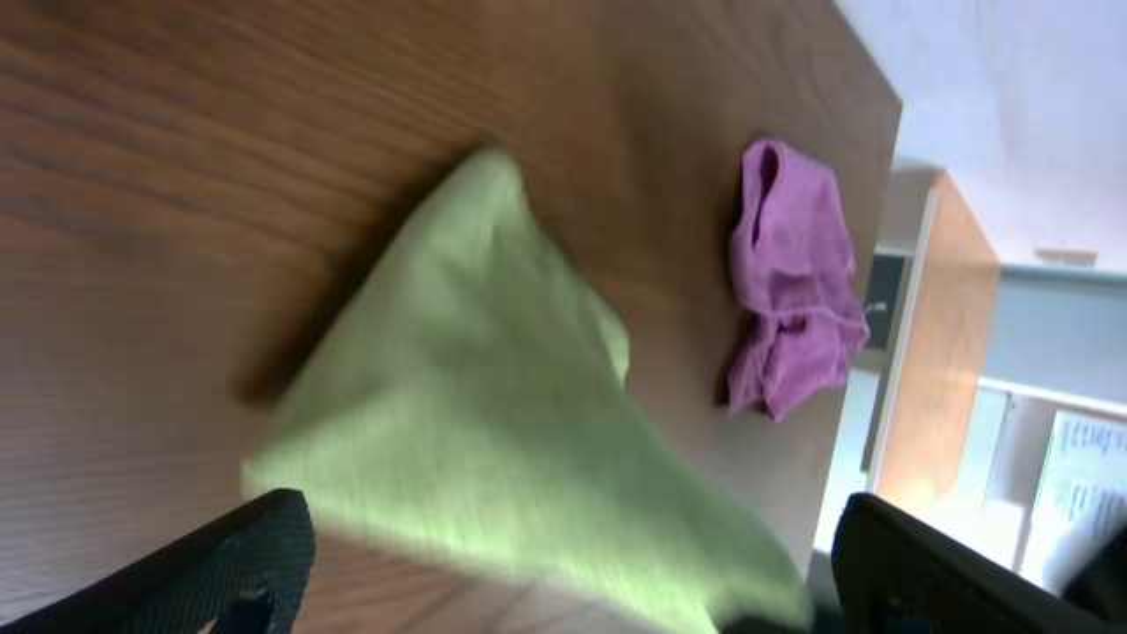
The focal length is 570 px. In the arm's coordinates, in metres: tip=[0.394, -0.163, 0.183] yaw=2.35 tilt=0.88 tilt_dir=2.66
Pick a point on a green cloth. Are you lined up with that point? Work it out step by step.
Green cloth: at (479, 340)
Going straight down, the gripper lands at: (189, 331)
Error right in the image: about 0.108 m
Error up in the image: about -0.017 m
Image right, in the arm's axes = (cos(yaw), sin(yaw)) = (cos(2.35), sin(2.35)) = (-0.703, 0.711)
Image up, in the arm's axes = (-sin(yaw), cos(yaw)) = (-0.711, -0.703)
Move = error right * image right + error up * image up = 0.108 * (-0.703, 0.711) + (-0.017) * (-0.711, -0.703) = (-0.064, 0.089) m
Goal = tip + move = (0.394, -0.163) + (-0.064, 0.089) = (0.330, -0.074) m
Distance to move = sqrt((-0.064)^2 + 0.089^2) = 0.110 m
Lined up (within 0.02 m)? 0.110 >= 0.02, so no
